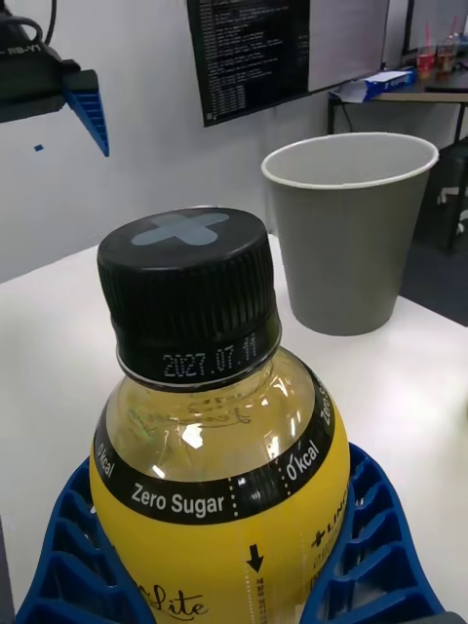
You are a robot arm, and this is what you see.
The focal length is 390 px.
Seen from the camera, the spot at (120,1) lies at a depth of 1.45 metres.
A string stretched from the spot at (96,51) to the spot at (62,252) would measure 0.82 metres.
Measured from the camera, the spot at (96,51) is 1.47 metres away.
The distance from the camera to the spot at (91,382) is 0.55 metres.
